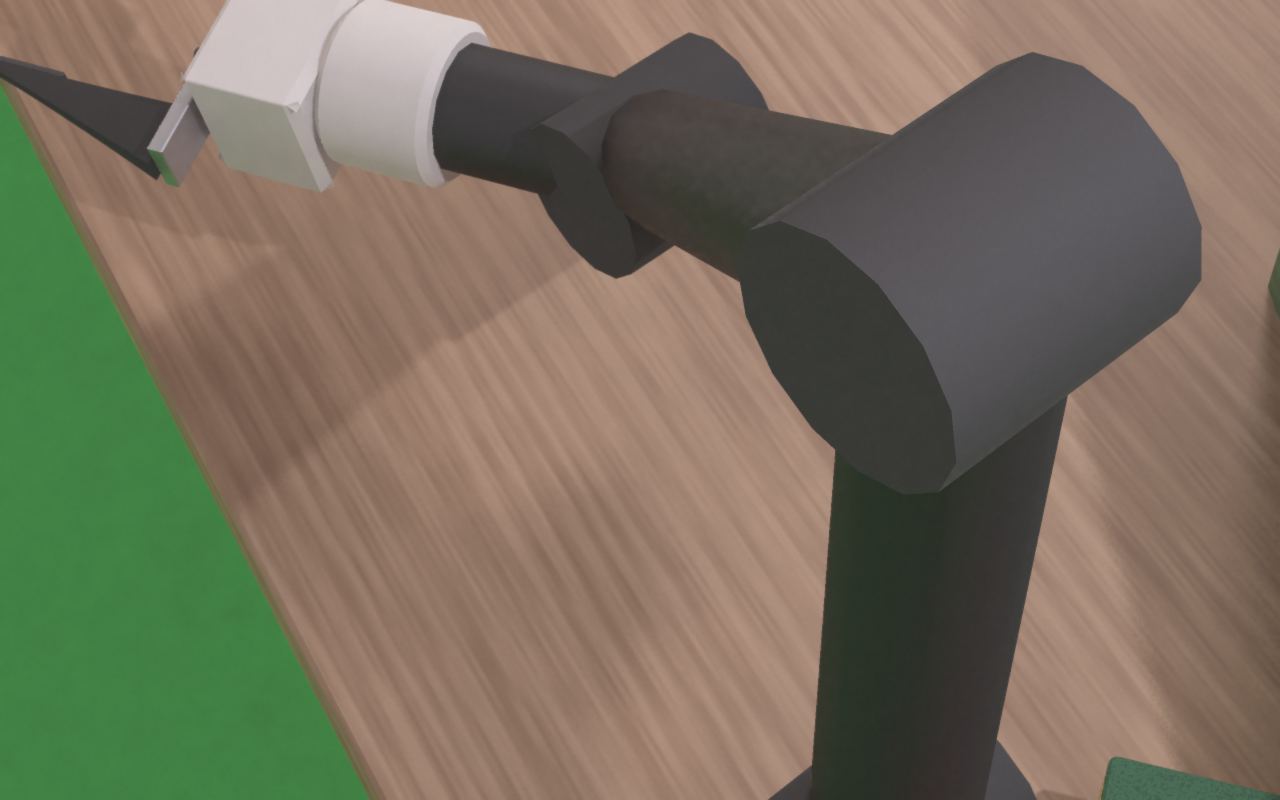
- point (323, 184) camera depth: 32.0 inches
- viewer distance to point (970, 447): 16.1 inches
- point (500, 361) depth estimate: 33.7 inches
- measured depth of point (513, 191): 35.5 inches
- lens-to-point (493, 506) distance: 32.2 inches
